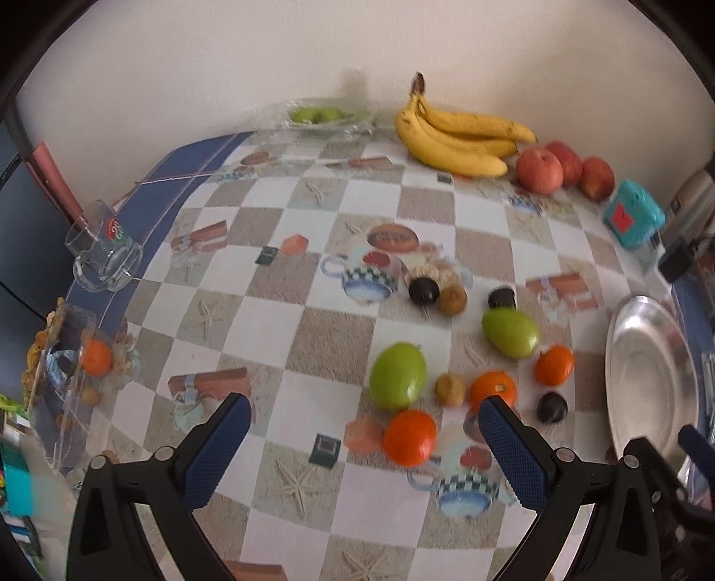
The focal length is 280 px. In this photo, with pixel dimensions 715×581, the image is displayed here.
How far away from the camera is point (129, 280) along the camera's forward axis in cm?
28.0

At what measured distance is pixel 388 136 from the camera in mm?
390

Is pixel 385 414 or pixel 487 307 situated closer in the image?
pixel 385 414

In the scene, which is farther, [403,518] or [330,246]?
[330,246]

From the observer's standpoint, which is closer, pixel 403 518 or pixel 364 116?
pixel 403 518

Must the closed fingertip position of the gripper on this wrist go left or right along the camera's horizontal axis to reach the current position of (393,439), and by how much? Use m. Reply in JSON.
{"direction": "right", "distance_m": 0.020}

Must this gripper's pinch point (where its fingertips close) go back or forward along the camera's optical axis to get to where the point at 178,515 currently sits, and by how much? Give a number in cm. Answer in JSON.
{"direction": "back", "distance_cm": 9.0}

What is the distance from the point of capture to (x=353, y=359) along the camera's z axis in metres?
0.22

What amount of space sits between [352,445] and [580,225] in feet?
1.31

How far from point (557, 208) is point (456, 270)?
21.9 cm

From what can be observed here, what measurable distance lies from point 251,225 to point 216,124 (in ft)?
1.28

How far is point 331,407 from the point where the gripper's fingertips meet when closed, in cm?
8.6

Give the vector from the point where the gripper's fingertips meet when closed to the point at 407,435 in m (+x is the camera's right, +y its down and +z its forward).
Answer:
(0.029, 0.042, 0.030)

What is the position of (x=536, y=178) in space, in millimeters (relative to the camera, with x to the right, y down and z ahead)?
(238, -186, 284)

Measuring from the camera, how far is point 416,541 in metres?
0.15

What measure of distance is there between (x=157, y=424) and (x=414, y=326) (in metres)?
0.27

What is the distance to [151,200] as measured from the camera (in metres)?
0.37

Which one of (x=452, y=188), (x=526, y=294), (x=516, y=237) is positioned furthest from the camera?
(x=452, y=188)

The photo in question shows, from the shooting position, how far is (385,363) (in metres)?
0.19

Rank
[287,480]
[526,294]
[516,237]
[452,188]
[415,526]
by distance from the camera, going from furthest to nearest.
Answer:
[452,188], [516,237], [526,294], [287,480], [415,526]

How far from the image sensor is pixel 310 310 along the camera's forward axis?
245 mm

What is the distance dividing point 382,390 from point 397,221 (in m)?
0.19

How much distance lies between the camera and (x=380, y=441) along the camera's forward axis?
19.0 centimetres

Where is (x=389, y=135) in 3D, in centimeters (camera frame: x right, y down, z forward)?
(4.7, -30.2, 39.1)

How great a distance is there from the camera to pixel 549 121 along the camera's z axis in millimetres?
304

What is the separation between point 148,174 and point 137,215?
185 millimetres

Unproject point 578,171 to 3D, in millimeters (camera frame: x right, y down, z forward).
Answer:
(342, -228, 289)
